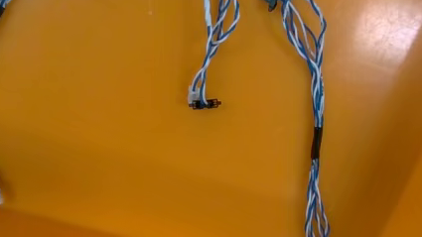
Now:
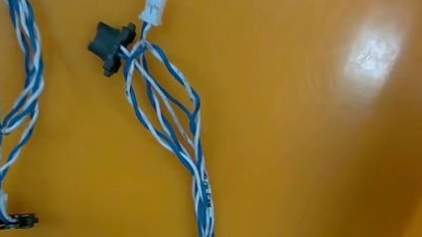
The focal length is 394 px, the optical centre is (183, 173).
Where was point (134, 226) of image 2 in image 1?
[273, 111]
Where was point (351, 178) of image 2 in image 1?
[410, 77]
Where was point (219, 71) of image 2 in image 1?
[333, 9]
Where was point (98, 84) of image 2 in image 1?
[260, 18]
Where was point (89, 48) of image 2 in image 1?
out of view
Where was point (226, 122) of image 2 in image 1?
[335, 41]
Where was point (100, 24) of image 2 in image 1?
out of view
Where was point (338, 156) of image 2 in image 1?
[402, 62]
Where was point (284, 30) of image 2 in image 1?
out of view
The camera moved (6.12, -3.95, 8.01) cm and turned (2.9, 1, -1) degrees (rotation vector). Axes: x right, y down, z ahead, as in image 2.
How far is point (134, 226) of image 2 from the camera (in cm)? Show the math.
In image 1: (273, 111)
Lens distortion: small
With the camera's turn undone = (273, 111) rotated by (-2.9, -1, 1) degrees = (266, 133)
Parallax in x = 266 - 134 = 132 px
Pixels from centre = 266 - 183 = 83 px
Depth = (focal length * move right - pixels from centre * move ahead) / parallax = (394 * 6.12 - 83 * 8.01) / 132 = (2411.28 - 664.83) / 132 = 1746.45 / 132 = 13.2 cm
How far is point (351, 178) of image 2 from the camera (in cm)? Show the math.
In image 1: (410, 77)
Lens distortion: small
With the camera's turn undone = (410, 77) rotated by (-2.9, -1, 1) degrees = (400, 103)
Parallax in y = 103 - 178 = -75 px
Pixels from centre = 103 - 173 = -70 px
Depth = (focal length * move down - pixels from centre * move ahead) / parallax = (394 * (-3.95) - (-70) * 8.01) / (-75) = (-1556.3 - (-560.7)) / (-75) = -995.6 / (-75) = 13.3 cm
